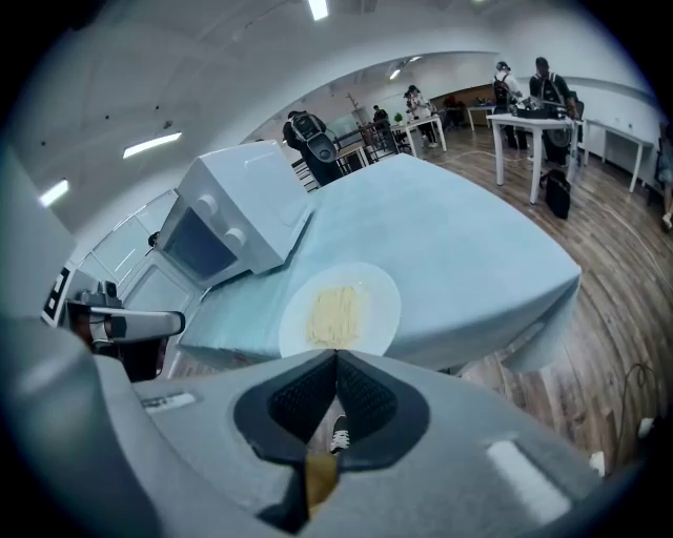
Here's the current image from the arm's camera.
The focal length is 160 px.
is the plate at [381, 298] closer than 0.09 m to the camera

No

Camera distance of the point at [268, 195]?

0.301 m

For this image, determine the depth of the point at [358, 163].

3.046 m

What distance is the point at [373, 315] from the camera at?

0.152 m

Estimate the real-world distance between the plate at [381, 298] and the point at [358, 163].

3.731 m

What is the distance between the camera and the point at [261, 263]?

0.302 m

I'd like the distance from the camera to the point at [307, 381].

0.072 m

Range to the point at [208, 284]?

0.449 m

